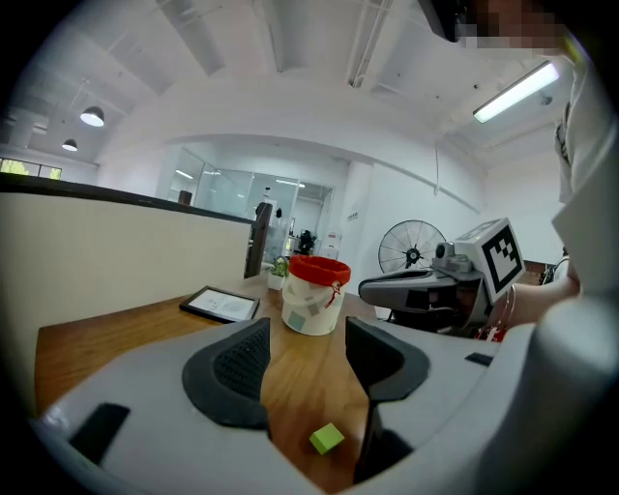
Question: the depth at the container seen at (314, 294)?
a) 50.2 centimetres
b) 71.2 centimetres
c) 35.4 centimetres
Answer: c)

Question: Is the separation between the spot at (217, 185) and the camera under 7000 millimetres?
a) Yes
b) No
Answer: a)

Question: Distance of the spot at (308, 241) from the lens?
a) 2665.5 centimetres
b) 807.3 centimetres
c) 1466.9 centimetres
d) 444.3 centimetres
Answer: d)

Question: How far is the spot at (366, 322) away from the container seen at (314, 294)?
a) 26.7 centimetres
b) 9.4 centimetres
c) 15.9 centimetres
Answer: a)

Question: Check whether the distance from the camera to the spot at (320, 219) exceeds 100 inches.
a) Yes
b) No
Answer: a)

